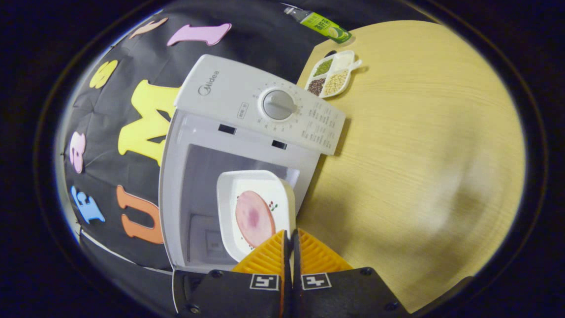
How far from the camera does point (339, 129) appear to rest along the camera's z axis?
0.757 feet

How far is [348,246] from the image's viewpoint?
0.177 meters

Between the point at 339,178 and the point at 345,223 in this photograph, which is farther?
the point at 339,178

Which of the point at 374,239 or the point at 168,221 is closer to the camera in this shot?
the point at 374,239

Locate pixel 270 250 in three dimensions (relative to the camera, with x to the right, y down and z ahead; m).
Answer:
(-0.009, 0.077, 0.098)

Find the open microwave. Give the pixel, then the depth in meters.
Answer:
(244,101), 0.165 meters

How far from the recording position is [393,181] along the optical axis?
0.154 meters

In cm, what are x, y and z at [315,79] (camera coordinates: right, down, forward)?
(8.3, -23.4, 35.2)

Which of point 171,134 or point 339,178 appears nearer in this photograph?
point 171,134

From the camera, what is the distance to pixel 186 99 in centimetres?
13.6

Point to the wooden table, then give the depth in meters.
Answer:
(412, 150), 0.140 meters

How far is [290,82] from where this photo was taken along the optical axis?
0.595 ft

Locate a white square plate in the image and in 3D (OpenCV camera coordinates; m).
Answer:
(264,185), at (-0.021, 0.036, 0.183)

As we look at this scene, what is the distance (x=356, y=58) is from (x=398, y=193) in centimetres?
31.5

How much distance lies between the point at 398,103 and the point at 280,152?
0.199m

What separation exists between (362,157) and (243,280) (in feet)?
0.711

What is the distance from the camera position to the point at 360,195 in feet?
0.631

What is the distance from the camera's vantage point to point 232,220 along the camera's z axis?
0.226m

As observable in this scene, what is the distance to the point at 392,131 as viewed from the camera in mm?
171

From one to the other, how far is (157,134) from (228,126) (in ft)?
1.572

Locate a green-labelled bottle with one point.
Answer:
(323, 24)
